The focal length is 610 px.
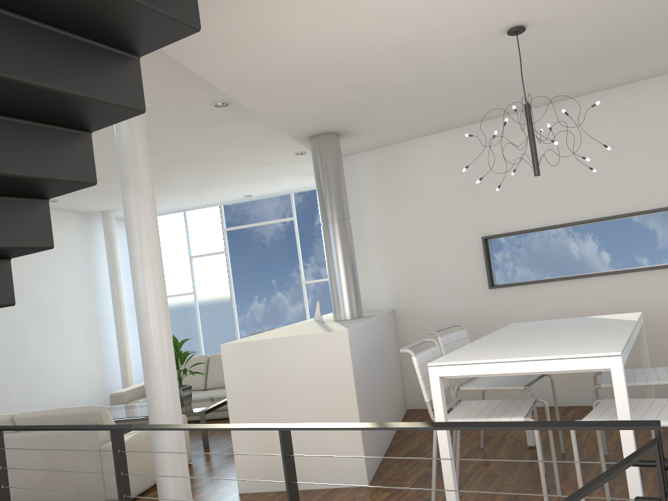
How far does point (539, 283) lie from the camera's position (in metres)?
4.47

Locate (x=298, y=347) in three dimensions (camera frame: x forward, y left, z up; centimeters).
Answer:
(332, 20, -54)

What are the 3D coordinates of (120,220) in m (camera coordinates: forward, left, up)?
(8.21, 2.89, 0.40)

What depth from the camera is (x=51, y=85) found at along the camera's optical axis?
5.04 feet

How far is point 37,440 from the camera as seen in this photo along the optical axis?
362cm

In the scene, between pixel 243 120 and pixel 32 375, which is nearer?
pixel 243 120

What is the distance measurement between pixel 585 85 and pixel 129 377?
5.94 meters

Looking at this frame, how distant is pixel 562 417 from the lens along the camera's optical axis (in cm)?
409

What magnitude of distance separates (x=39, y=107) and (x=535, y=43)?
2.49 m

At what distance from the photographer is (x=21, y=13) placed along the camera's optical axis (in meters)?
1.48

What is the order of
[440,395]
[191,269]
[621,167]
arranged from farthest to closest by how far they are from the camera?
[191,269] → [621,167] → [440,395]

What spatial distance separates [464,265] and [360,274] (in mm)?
927

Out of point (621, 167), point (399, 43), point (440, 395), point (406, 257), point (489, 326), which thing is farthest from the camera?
point (406, 257)

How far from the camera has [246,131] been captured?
190 inches

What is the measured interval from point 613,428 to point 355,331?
2.26 metres

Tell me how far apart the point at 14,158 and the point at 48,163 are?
106mm

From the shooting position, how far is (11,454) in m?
3.66

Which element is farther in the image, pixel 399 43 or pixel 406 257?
pixel 406 257

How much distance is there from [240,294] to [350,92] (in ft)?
16.5

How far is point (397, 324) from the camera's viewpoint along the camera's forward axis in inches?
199

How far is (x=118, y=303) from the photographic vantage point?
291 inches

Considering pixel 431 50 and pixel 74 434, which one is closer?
pixel 431 50

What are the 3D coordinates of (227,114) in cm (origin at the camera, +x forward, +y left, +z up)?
(433, 76, 97)
